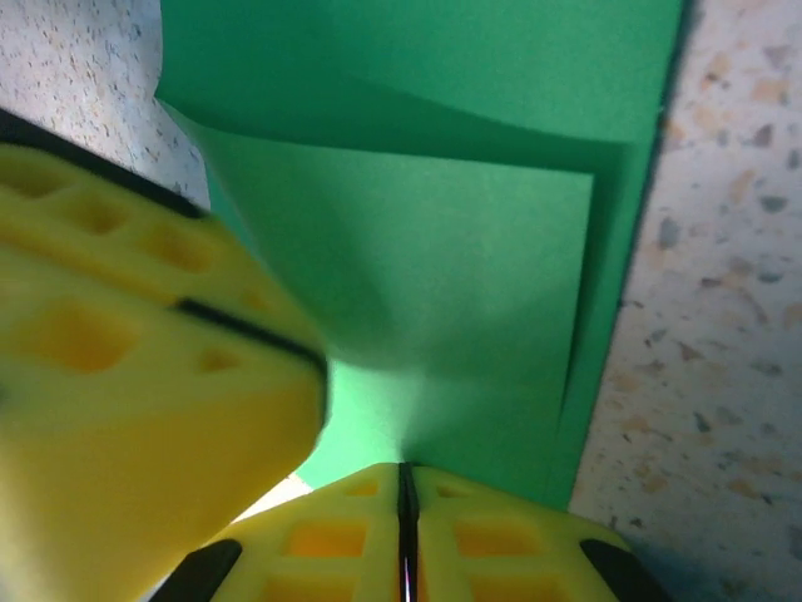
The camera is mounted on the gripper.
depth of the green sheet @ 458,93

I'd estimate 2.3 inches.

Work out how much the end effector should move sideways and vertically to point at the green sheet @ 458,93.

0.2 inches to the right and 2.7 inches up, roughly.

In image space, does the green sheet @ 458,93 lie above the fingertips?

Yes.

